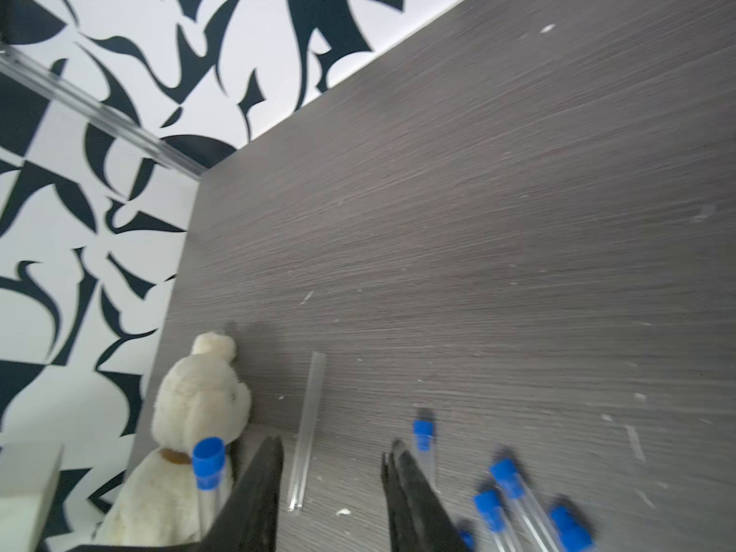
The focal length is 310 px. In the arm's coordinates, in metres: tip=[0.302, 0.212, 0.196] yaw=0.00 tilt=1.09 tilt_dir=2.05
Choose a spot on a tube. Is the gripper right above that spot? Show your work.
Tube: at (525, 508)
Spot straight below the gripper: (345, 453)
Error right in the image: about -0.004 m
Error up in the image: about -0.035 m
Image right, in the arm's axes = (cos(yaw), sin(yaw)) = (cos(0.00), sin(0.00)) = (1.000, 0.000)
Image up, in the arm's axes = (-sin(yaw), cos(yaw)) = (0.000, 1.000)
Move = error right * image right + error up * image up = -0.004 * (1.000, 0.000) + (-0.035) * (0.000, 1.000) = (-0.004, -0.035) m
Target = tip + move = (0.302, 0.212) + (-0.004, -0.035) = (0.298, 0.177) m
Distance to move = sqrt((-0.004)^2 + (-0.035)^2) = 0.035 m
Lined up (within 0.02 m)? 0.035 >= 0.02, so no
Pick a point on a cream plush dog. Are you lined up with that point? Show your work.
Cream plush dog: at (201, 397)
Spot straight below the gripper: (345, 453)
Error right in the image: about -0.282 m
Error up in the image: about 0.039 m
Image right, in the arm's axes = (cos(yaw), sin(yaw)) = (cos(0.00), sin(0.00)) = (1.000, 0.000)
Image up, in the arm's axes = (-sin(yaw), cos(yaw)) = (0.000, 1.000)
Move = error right * image right + error up * image up = -0.282 * (1.000, 0.000) + 0.039 * (0.000, 1.000) = (-0.282, 0.039) m
Target = tip + move = (0.302, 0.212) + (-0.282, 0.039) = (0.020, 0.251) m
Distance to move = sqrt((-0.282)^2 + 0.039^2) = 0.285 m
Lined up (within 0.02 m)? 0.285 >= 0.02, so no
